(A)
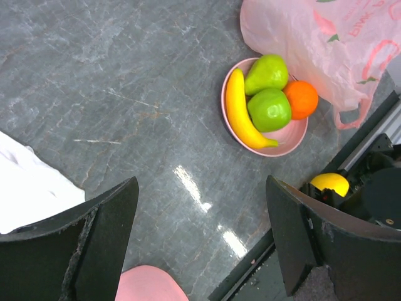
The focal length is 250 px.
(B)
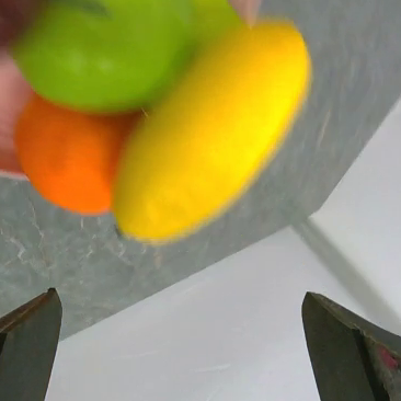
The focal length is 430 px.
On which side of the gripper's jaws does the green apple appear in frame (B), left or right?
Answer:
left
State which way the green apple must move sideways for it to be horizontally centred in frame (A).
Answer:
left
